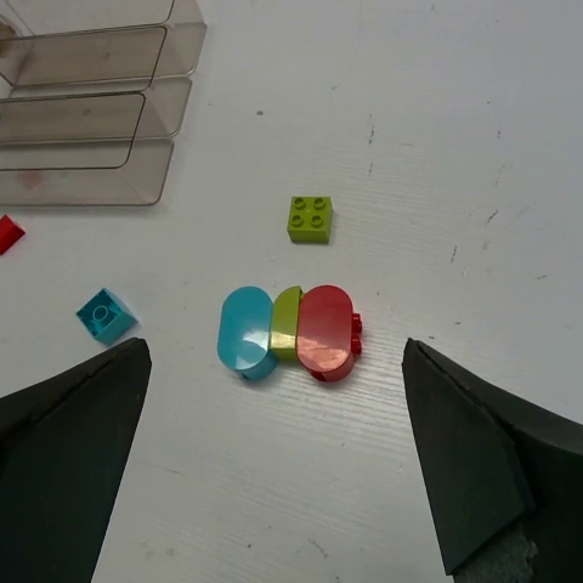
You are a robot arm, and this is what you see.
Prompt: which way does the yellow-green square brick located at (310, 219) move in the image to get to the cyan, up or down?
Response: Down

Prompt: Is the cyan small enough across to fit between gripper fingers set to 6 cm?
Response: Yep

Prompt: From this view, does the yellow-green square brick located at (310, 219) appear narrower than 2 cm?
Response: Nope

